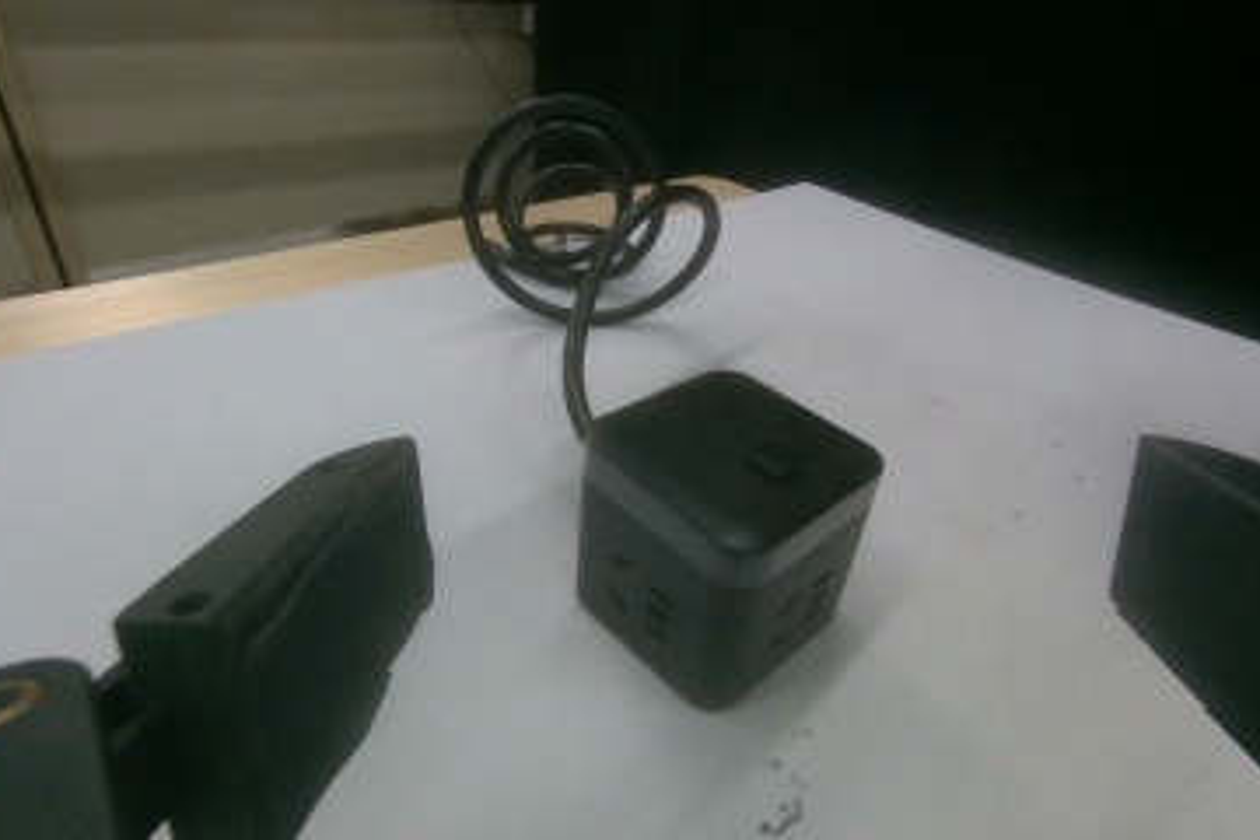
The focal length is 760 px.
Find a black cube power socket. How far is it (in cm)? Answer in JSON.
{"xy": [726, 526], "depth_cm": 16.5}
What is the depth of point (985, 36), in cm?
81.1
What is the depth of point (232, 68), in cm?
123.6
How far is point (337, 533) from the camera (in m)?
0.069
